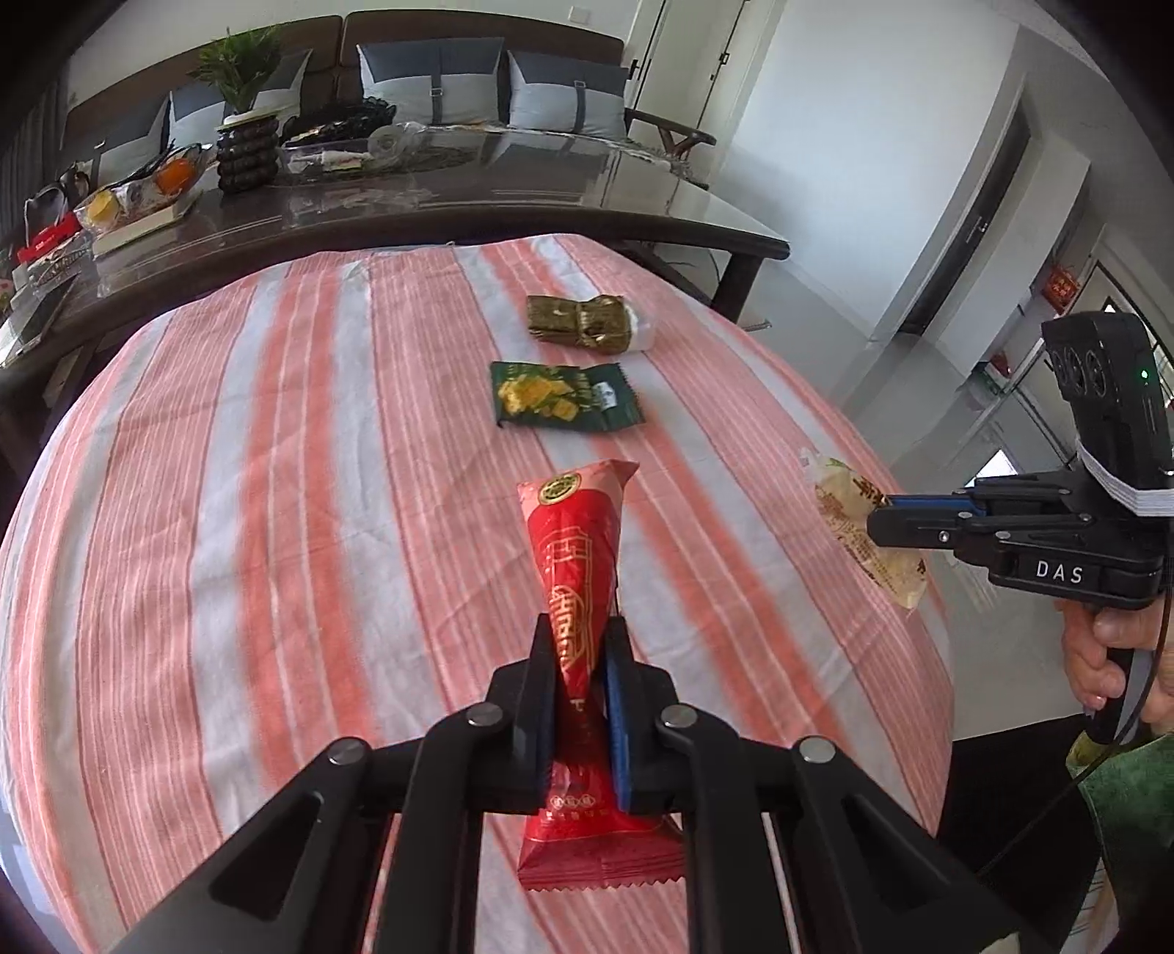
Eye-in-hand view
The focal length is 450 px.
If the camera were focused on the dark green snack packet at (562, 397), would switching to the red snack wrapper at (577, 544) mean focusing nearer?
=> Yes
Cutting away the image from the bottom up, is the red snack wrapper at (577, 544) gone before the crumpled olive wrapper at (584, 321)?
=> Yes
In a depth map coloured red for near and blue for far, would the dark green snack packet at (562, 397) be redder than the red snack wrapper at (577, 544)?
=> No
